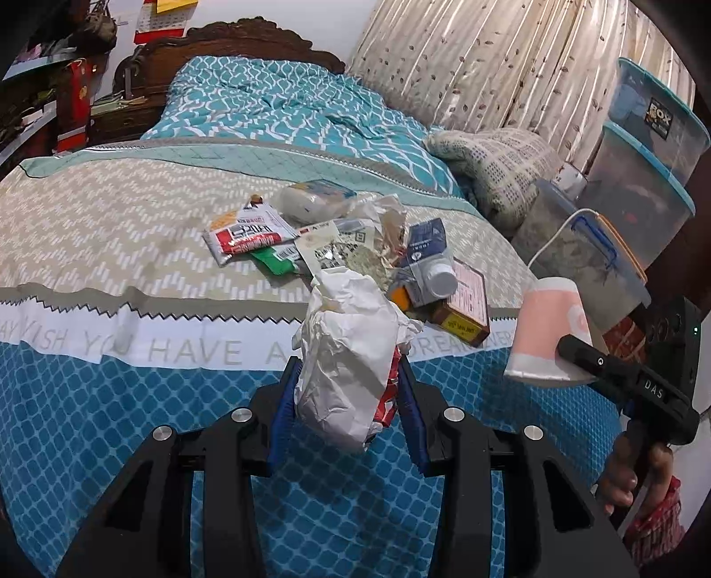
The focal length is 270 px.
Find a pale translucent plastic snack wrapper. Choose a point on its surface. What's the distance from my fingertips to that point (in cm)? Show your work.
Where the fingertips would meet: at (348, 370), depth ~ 13.1 cm
Pale translucent plastic snack wrapper: at (349, 336), depth ~ 9.1 cm
Ahead = object depth - fingertip depth = 9.1 - 13.1 = -4.0 cm
Right of the fingertips ~ 0.1 cm
Down from the fingertips ~ -2.2 cm
Straight-line distance = sqrt(ahead**2 + right**2 + down**2) = sqrt((-4.0)**2 + 0.1**2 + (-2.2)**2) = 4.6 cm
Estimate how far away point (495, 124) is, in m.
1.085
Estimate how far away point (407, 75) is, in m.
1.375
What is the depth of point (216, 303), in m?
0.195
